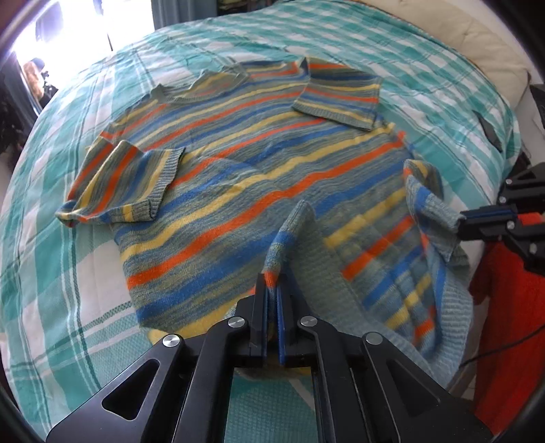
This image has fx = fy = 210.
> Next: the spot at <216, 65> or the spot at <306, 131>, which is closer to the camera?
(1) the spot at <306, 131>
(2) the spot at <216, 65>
(1)
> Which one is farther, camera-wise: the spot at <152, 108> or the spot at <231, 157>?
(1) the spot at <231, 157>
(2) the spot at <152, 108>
(2)
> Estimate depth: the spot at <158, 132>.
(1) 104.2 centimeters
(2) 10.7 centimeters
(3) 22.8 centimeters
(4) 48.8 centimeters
(3)
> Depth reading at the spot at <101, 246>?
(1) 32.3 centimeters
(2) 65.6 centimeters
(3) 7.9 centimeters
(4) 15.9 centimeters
(4)
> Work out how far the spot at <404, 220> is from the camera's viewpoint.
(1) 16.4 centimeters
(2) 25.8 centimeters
(1)
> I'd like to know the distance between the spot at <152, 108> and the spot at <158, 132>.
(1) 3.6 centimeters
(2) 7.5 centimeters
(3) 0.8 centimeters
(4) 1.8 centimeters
(2)
